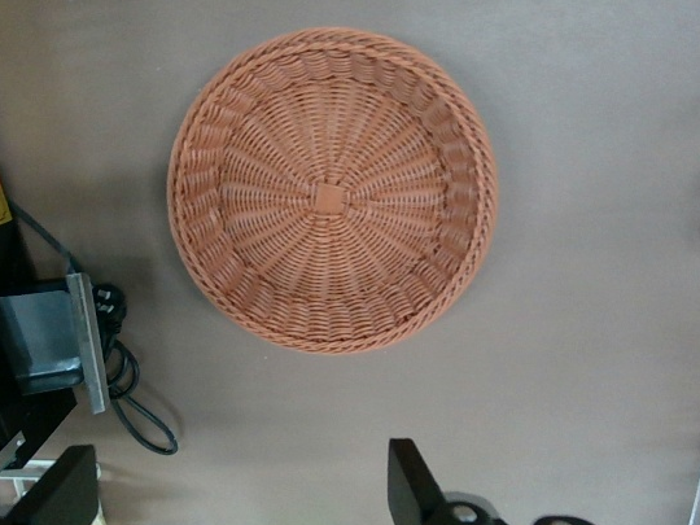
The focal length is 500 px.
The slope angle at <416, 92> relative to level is 62°.
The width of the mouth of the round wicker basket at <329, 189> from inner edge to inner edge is 27 centimeters.
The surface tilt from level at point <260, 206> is 1°.
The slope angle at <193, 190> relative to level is 57°.
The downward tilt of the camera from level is 71°.
